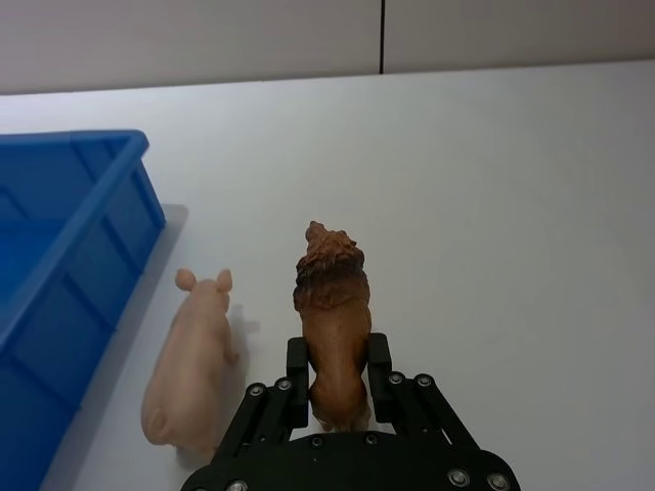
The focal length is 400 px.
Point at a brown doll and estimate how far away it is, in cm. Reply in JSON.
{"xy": [330, 297], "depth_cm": 16.3}
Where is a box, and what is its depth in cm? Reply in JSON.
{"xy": [72, 153], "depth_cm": 28.2}
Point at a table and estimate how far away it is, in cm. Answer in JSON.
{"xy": [491, 205], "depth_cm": 31.3}
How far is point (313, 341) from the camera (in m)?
0.162
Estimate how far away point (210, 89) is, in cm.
48.1
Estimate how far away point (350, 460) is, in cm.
10.3
